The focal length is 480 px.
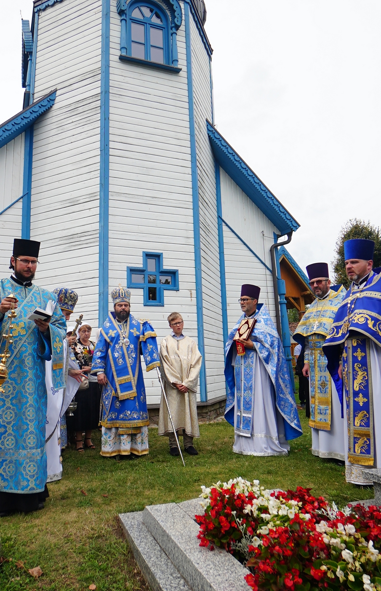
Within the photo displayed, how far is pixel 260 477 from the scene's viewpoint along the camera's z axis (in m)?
5.65

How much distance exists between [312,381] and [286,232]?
7007 mm

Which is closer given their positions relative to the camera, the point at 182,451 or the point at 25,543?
the point at 25,543

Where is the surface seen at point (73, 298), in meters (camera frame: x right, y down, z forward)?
(-1.70, 0.03, 6.91)

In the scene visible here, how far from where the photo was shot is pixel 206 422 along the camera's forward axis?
34.0 feet

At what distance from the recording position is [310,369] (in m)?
7.29

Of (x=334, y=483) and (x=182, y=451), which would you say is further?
(x=182, y=451)

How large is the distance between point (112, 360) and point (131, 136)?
5.49 metres

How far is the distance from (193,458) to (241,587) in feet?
13.7

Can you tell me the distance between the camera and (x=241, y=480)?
375 centimetres

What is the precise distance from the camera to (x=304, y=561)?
8.65ft

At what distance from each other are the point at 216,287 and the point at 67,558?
8.57 metres

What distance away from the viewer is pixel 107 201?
983 cm

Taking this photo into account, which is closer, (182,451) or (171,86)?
(182,451)

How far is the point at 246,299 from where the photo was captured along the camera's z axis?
7585 millimetres

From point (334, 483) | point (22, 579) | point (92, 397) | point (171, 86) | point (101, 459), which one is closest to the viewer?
point (22, 579)

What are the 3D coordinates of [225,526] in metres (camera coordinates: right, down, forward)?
(0.22, 1.47, 3.22)

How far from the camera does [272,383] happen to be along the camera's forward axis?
7.29m

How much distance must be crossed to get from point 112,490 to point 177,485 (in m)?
0.72

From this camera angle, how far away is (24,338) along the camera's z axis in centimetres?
469

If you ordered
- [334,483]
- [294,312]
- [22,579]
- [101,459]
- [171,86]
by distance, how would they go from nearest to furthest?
[22,579], [334,483], [101,459], [171,86], [294,312]

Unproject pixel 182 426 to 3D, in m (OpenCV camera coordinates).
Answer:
(-0.14, 1.96, 7.45)

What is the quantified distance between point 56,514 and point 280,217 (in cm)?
1015
